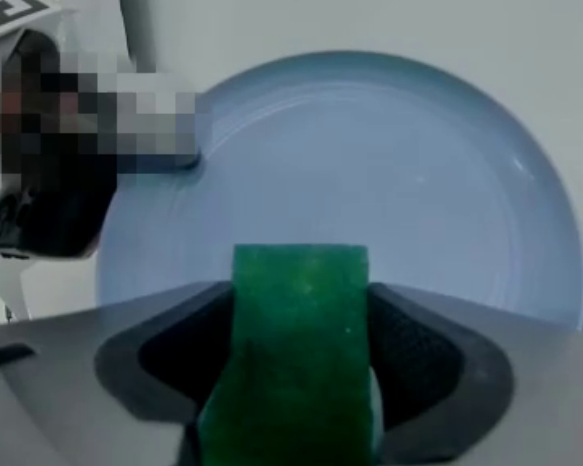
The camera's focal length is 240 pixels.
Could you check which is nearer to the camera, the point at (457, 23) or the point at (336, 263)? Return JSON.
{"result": "point at (336, 263)"}
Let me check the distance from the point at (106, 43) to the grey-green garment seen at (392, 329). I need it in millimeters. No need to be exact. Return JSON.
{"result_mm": null}
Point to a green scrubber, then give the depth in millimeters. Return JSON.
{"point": [299, 312], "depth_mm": 96}
